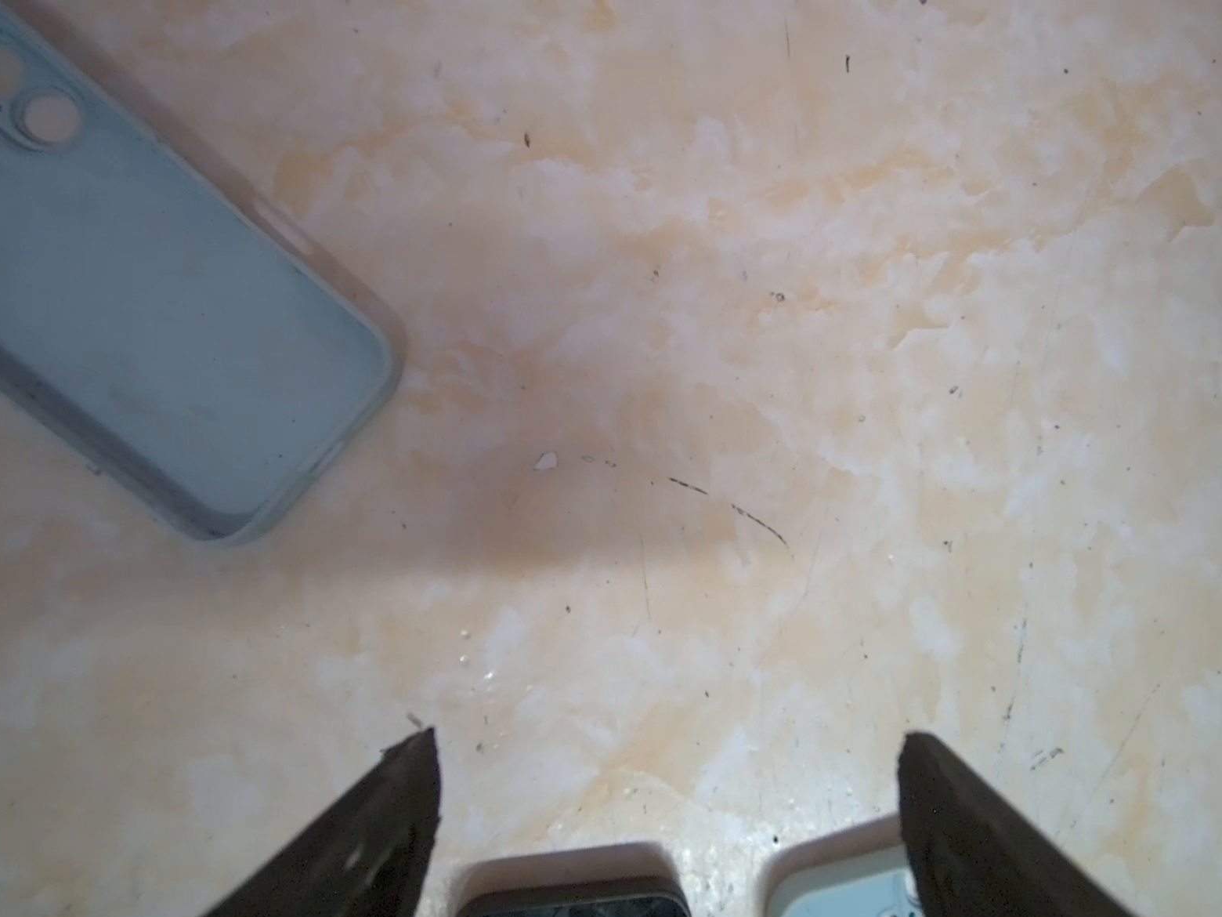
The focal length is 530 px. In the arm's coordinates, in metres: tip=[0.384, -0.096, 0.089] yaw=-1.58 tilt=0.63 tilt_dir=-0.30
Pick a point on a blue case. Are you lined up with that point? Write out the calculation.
Blue case: pixel (92, 276)
Spot straight below the gripper: (615, 668)
Gap right in the image ~ -0.149 m
Gap up in the image ~ 0.107 m
Image right, in the arm's axes = (cos(yaw), sin(yaw)) = (cos(-1.58), sin(-1.58)) = (-0.009, -1.000)
Image up, in the arm's axes = (-sin(yaw), cos(yaw)) = (1.000, -0.009)
Move = gap right * image right + gap up * image up = -0.149 * (-0.009, -1.000) + 0.107 * (1.000, -0.009) = (0.108, 0.148) m
New position = tip + move = (0.384, -0.096) + (0.108, 0.148) = (0.492, 0.052) m
Length of the move = sqrt(0.108**2 + 0.148**2) = 0.183 m
Lined up (within 0.02 m)? 0.183 >= 0.02, so no
